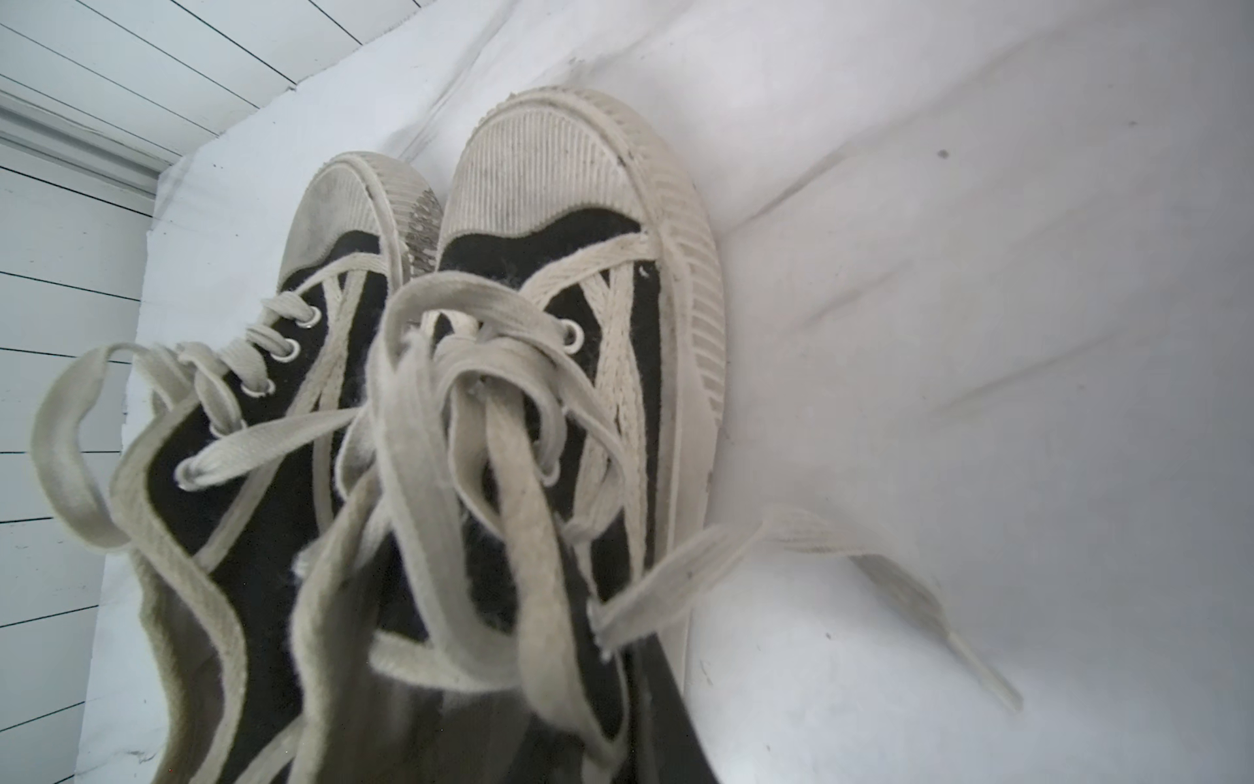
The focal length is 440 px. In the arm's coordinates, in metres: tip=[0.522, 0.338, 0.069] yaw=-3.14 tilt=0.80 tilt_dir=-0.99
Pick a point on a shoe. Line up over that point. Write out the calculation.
Shoe: at (224, 499)
Where the gripper would land: (685, 594)
Offset right in the picture ≈ -0.105 m
Offset up in the picture ≈ 0.025 m
Picture right, in the arm's axes = (cos(yaw), sin(yaw)) = (cos(-3.14), sin(-3.14)) = (-1.000, -0.002)
Picture up, in the arm's axes = (-sin(yaw), cos(yaw)) = (0.002, -1.000)
Move = offset right × picture right + offset up × picture up = -0.105 × (-1.000, -0.002) + 0.025 × (0.002, -1.000) = (0.105, -0.025) m
Goal = tip + move = (0.522, 0.338) + (0.105, -0.025) = (0.627, 0.313) m
Distance to move = √(0.105² + (-0.025)²) = 0.108 m
Lined up already (within 0.02 m)? 0.108 ≥ 0.02, so no
